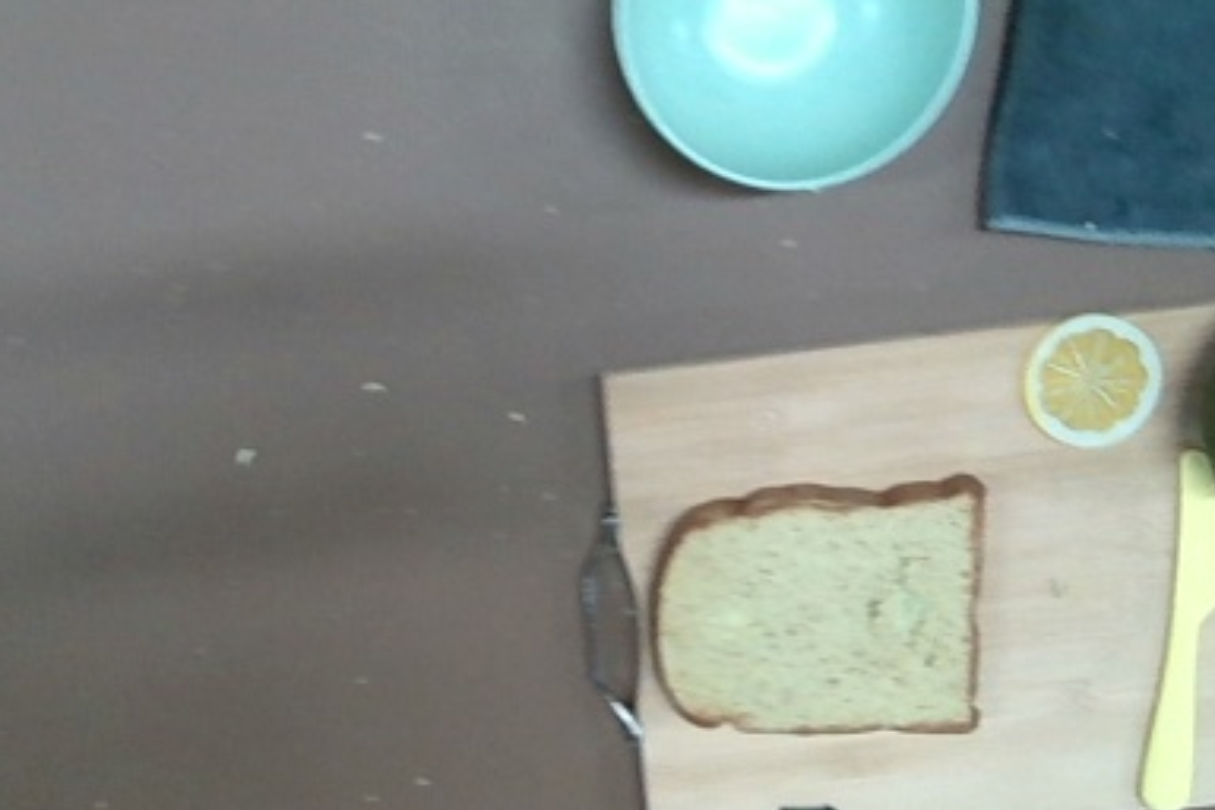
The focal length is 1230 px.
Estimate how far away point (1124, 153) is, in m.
0.507
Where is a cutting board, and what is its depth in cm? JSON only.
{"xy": [919, 409], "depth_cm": 52.6}
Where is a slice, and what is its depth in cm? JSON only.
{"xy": [814, 602], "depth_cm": 54.5}
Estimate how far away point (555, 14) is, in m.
0.503
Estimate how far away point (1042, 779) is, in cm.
56.2
